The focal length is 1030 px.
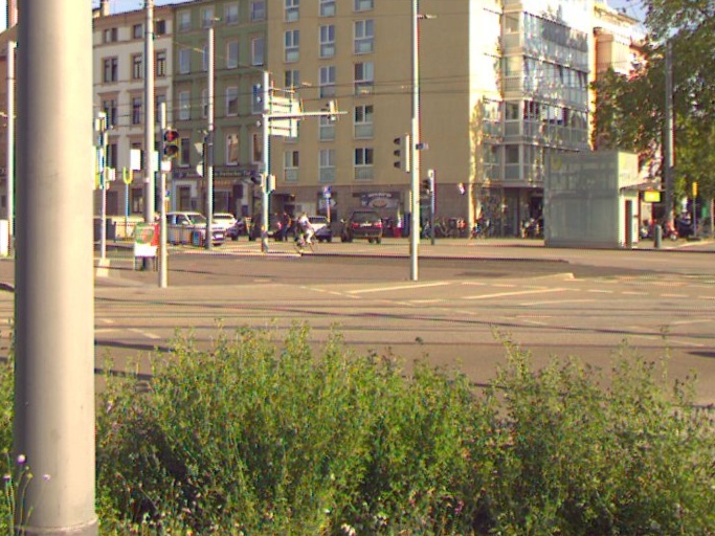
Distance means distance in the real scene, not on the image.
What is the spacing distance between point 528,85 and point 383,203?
1193cm

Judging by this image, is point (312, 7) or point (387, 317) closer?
point (387, 317)

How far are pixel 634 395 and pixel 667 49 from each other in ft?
192

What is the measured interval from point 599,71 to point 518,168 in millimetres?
7432

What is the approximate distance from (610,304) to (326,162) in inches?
2126

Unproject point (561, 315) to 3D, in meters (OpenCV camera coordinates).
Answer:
(2.82, 0.62, 15.25)

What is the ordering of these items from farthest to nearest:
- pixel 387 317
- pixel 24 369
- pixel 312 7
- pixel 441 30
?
pixel 312 7, pixel 441 30, pixel 387 317, pixel 24 369

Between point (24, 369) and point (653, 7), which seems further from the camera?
point (653, 7)

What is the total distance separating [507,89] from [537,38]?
4880 mm

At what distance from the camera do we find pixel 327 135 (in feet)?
228

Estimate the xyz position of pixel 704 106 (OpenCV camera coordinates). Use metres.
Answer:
(20.12, -9.25, 64.14)

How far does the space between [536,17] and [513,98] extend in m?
6.31

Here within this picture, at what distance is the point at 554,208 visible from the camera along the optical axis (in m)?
49.5

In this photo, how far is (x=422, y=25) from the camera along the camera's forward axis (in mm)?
65439

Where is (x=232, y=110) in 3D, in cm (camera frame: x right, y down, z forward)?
(-913, -1101, 7410)

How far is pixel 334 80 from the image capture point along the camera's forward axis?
69.0m

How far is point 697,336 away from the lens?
42.9 ft

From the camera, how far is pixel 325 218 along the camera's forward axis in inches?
2700

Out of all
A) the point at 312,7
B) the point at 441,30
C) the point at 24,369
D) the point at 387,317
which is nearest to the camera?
the point at 24,369

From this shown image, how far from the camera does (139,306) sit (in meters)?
15.2

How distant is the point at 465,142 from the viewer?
64.5 meters

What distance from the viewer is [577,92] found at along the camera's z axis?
248 feet

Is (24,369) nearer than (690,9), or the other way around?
(24,369)
